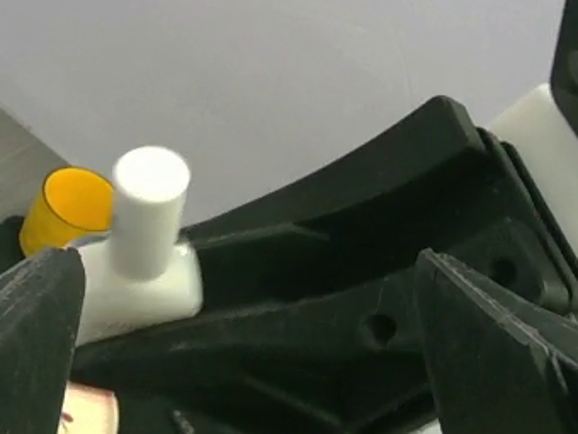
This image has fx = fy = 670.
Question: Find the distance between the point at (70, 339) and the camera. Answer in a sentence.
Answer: Looking through the camera, the point at (70, 339) is about 13.8 cm away.

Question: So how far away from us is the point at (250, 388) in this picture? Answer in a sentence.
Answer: The point at (250, 388) sits 18.8 cm from the camera.

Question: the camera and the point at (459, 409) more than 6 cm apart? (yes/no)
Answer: yes

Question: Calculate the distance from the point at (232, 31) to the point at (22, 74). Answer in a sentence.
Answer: From the point at (232, 31) to the point at (22, 74) it is 30.8 cm.

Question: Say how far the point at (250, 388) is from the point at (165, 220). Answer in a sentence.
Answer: In the real scene, the point at (250, 388) and the point at (165, 220) are separated by 6.6 cm, point to point.

